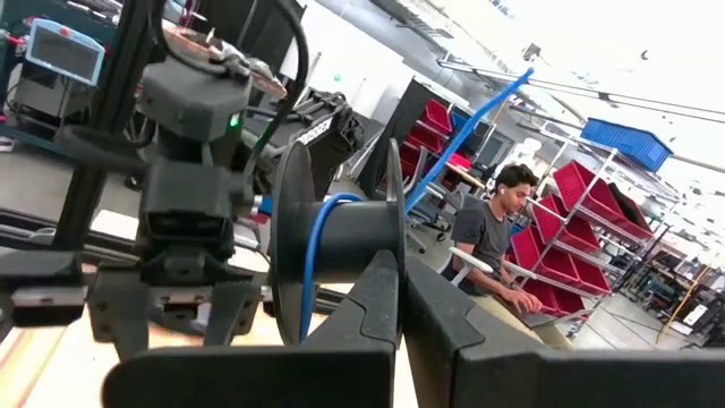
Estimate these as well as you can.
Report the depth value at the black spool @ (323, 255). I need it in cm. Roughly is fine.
13
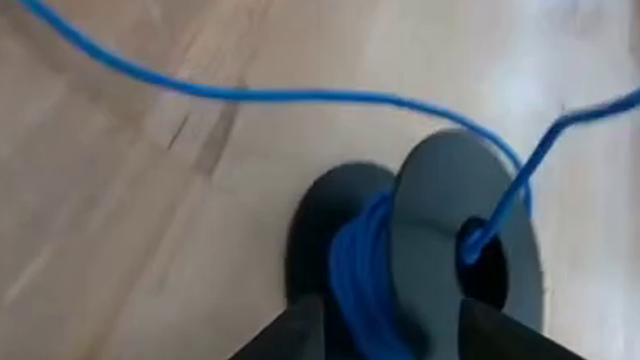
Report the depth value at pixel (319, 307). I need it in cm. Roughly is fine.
10
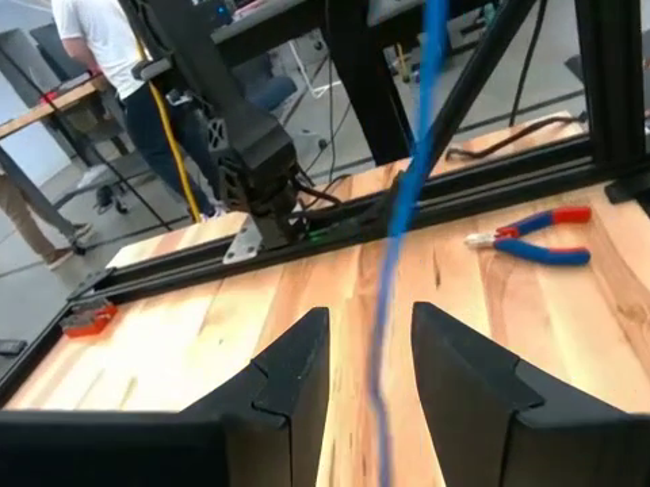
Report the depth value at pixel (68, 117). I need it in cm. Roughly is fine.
302
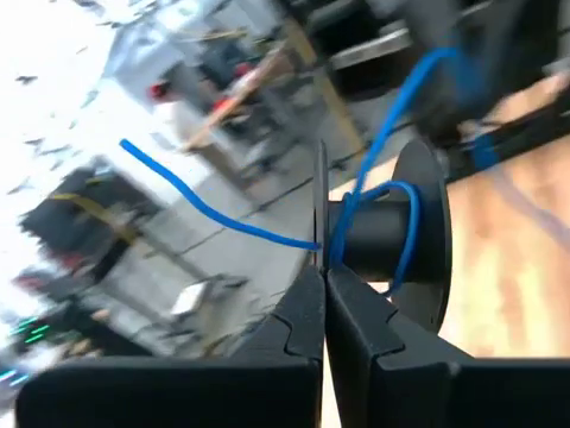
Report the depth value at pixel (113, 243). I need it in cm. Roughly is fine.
257
